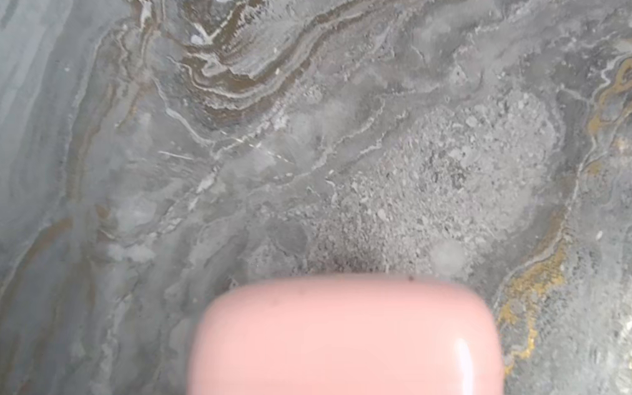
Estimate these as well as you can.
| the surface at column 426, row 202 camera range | 14.1 centimetres |
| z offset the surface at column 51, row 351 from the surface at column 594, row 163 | 2.1 centimetres |
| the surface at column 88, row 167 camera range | 16.2 centimetres |
